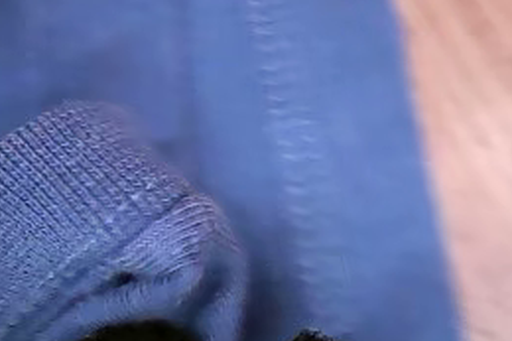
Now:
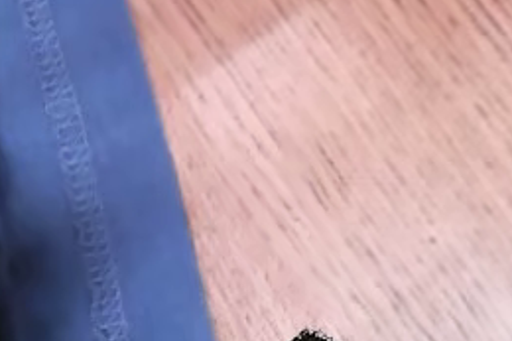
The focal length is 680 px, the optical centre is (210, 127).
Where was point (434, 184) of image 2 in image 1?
out of view
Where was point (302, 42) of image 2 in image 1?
out of view
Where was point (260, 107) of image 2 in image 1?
out of view
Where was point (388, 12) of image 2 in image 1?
out of view
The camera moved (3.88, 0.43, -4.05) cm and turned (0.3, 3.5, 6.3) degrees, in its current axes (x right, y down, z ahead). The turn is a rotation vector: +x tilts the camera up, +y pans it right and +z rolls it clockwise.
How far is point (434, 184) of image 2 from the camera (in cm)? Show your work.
Match in image 1: out of view, so can't triangulate
Depth by eye: about 14.8 cm
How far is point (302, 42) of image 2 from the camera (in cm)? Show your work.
Match in image 1: out of view, so can't triangulate
Depth by eye: about 15.4 cm
